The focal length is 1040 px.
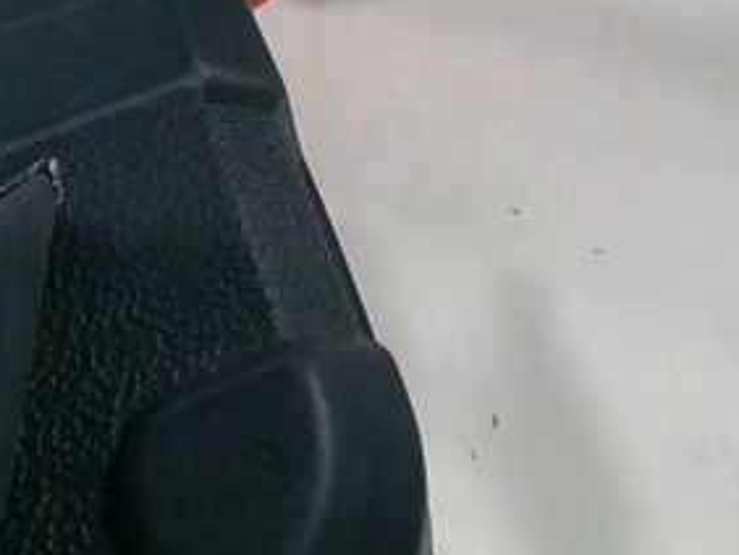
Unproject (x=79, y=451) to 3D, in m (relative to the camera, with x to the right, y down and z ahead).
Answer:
(-0.025, 0.015, 0.090)

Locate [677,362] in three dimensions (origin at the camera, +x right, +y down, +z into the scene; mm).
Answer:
(45, 12, 157)

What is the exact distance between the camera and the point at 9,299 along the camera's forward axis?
89mm

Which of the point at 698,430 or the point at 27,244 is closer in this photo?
the point at 27,244

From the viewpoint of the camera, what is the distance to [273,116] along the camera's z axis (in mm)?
114

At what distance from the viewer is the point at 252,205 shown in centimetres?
10.3

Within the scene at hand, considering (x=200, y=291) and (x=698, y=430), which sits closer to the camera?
(x=200, y=291)

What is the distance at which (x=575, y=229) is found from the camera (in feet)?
0.55

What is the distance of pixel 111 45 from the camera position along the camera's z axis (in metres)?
0.11

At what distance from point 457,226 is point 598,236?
0.02 meters

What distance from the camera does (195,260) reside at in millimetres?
99

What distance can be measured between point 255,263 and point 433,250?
0.222ft

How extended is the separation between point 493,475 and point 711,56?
87 mm

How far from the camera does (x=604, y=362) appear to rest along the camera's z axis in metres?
0.16

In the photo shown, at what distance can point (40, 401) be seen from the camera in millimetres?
93

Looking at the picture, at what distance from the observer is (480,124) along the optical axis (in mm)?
174

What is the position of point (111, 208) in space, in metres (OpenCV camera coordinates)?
(-0.026, -0.007, 0.101)

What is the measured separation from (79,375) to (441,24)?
0.11m

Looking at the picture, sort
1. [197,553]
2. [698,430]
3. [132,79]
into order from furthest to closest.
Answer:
[698,430]
[132,79]
[197,553]

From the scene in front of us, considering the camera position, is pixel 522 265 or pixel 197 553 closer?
pixel 197 553

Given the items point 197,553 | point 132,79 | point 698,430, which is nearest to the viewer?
point 197,553

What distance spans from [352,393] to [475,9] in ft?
0.37

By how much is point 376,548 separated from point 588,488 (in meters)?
0.07
